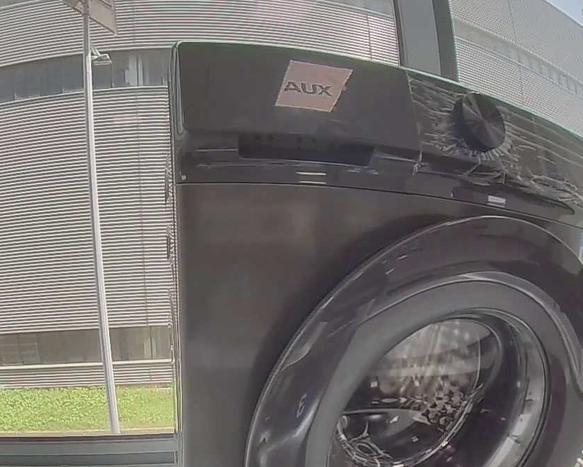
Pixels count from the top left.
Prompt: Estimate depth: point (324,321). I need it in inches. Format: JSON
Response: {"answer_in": 11.9}

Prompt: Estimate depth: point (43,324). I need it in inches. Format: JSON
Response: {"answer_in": 31.9}

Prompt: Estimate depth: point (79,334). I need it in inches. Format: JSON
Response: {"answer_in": 33.4}

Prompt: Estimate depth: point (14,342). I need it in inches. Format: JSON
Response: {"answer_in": 30.7}

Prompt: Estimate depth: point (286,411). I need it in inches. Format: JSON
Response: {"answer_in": 11.6}

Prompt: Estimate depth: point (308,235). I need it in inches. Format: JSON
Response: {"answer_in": 12.9}

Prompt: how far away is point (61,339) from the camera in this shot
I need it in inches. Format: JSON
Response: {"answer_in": 32.7}

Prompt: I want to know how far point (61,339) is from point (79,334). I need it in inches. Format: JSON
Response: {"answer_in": 2.3}

